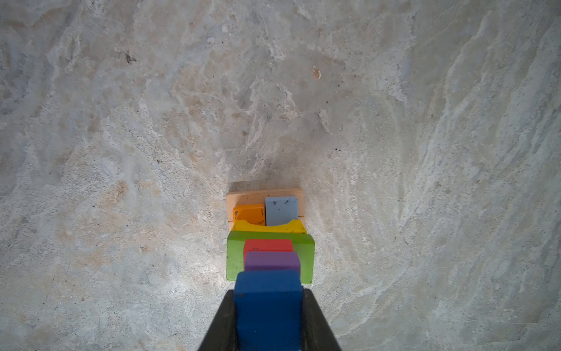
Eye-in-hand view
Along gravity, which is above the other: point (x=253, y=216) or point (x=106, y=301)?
point (x=253, y=216)
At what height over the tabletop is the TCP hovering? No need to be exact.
11 cm
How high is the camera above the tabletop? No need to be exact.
20 cm
